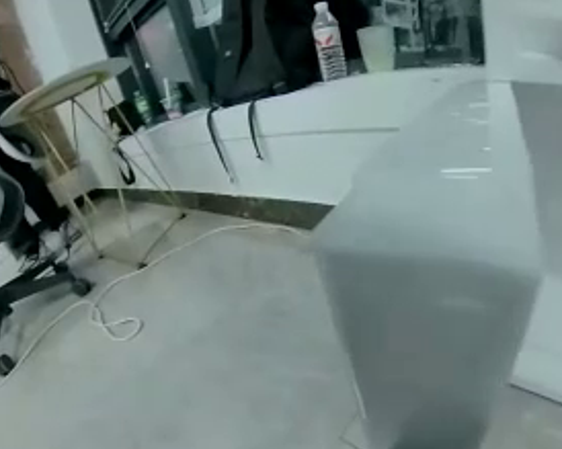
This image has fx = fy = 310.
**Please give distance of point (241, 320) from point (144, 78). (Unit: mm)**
About 1947 millimeters

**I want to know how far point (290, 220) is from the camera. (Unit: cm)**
About 98.0 centimeters

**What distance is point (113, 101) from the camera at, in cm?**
About 189.5 centimeters

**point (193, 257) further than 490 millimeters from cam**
Yes

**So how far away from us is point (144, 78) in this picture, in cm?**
About 199.1 centimeters

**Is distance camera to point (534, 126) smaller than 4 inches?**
No

